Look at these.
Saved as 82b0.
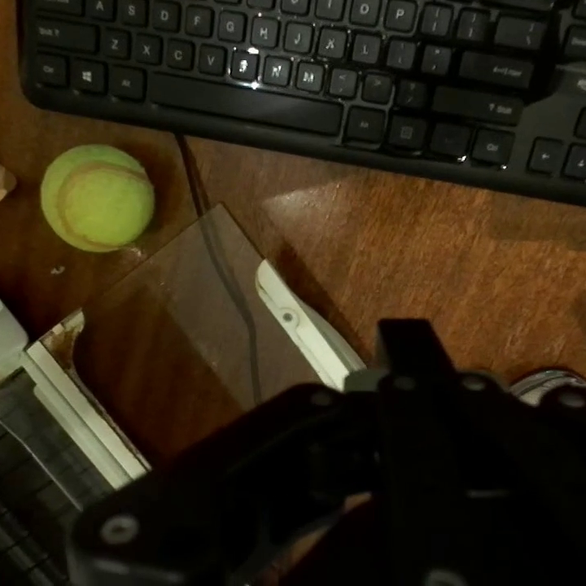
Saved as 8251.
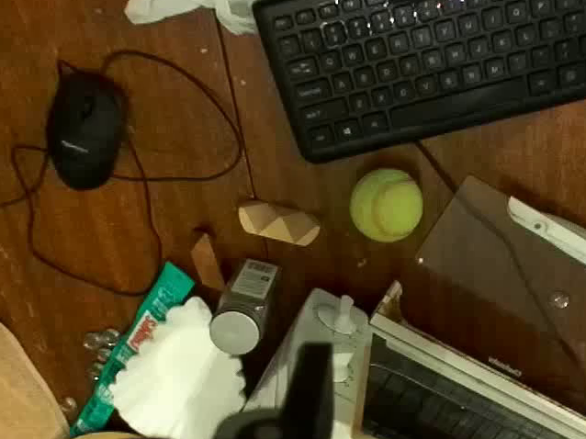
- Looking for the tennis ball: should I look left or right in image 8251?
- Right
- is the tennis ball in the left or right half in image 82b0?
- Left
